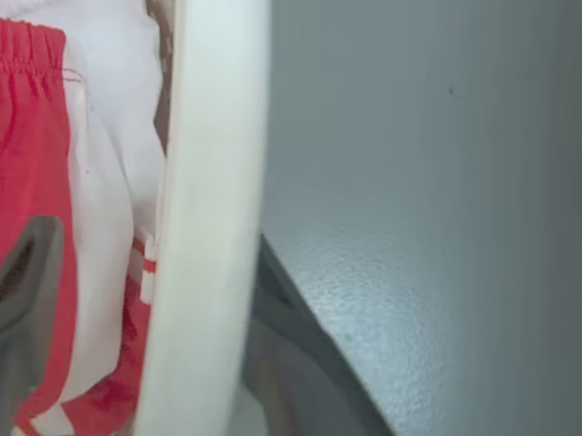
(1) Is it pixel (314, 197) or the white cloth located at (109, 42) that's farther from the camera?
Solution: The more distant is pixel (314, 197).
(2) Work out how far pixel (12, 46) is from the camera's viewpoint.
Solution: About 0.135 metres.
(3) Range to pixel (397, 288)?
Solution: 0.215 metres, roughly.
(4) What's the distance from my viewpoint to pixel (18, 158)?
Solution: Approximately 0.134 metres.
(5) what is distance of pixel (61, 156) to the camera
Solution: 0.140 metres.
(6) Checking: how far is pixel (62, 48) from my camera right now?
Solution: Somewhere near 0.146 metres.
